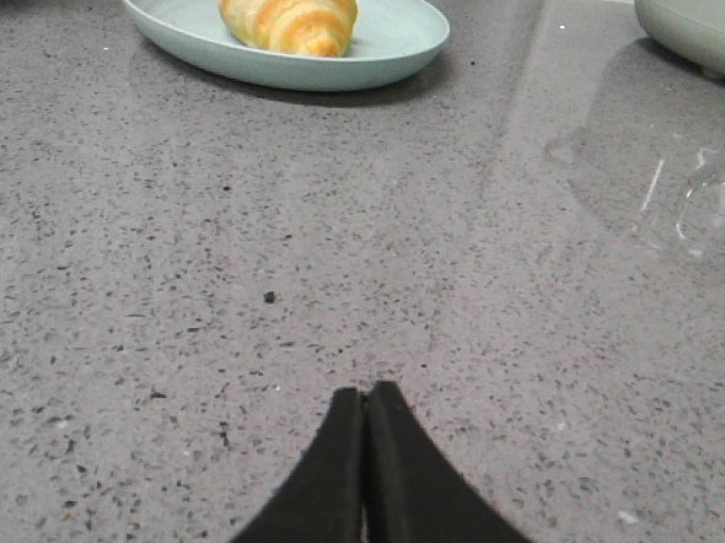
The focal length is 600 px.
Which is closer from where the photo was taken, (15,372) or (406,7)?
(15,372)

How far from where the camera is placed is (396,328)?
19.8 centimetres

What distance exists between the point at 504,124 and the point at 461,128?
0.031 meters

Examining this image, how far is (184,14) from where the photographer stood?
15.39 inches

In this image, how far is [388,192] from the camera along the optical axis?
10.45 inches

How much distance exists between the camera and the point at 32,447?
146 millimetres

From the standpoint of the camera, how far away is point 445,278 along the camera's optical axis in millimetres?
223

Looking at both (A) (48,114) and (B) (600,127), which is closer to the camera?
(A) (48,114)

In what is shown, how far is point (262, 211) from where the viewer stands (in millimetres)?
238

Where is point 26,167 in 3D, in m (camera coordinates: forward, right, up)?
(0.237, -0.131, 0.040)

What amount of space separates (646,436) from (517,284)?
70 millimetres

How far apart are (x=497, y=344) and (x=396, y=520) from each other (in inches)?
5.29

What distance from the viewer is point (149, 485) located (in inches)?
5.62

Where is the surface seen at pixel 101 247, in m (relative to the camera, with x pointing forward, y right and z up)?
(0.206, -0.089, 0.008)

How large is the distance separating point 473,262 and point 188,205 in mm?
113

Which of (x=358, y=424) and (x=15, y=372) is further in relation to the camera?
(x=15, y=372)

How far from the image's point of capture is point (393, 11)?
1.434 feet

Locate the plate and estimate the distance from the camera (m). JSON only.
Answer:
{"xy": [388, 41], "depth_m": 0.417}
